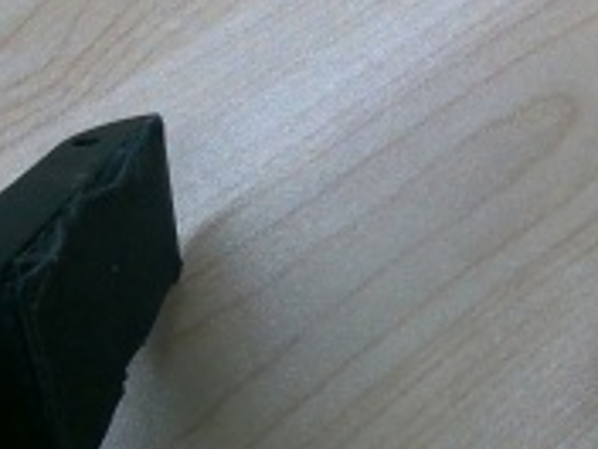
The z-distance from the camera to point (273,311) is 102mm.
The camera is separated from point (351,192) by 107mm.
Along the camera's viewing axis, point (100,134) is 90mm out.
